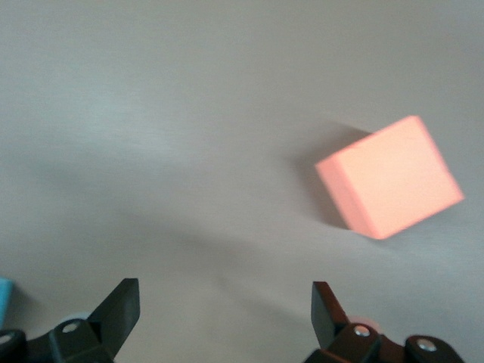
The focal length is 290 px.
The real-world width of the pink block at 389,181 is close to 8.1 centimetres.
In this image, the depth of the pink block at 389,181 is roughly 18.2 centimetres.
